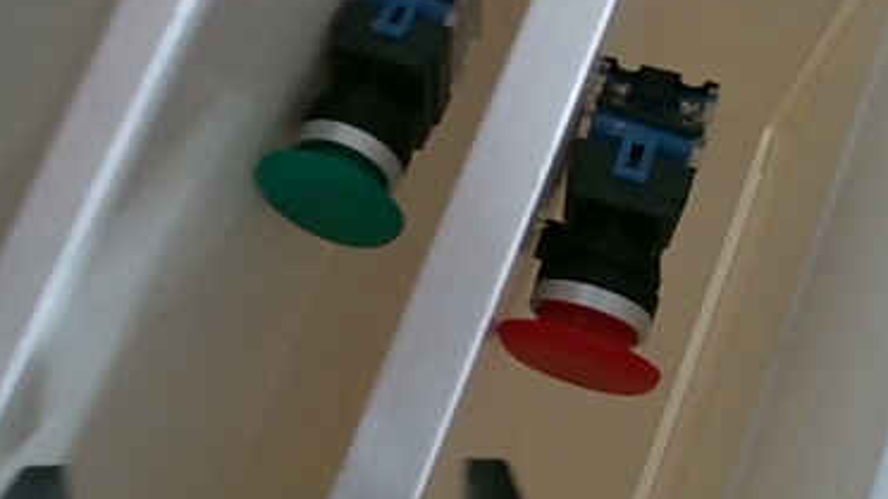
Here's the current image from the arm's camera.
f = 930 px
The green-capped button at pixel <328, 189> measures 3.7 centimetres across.
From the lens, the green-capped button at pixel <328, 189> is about 21.7 centimetres away.
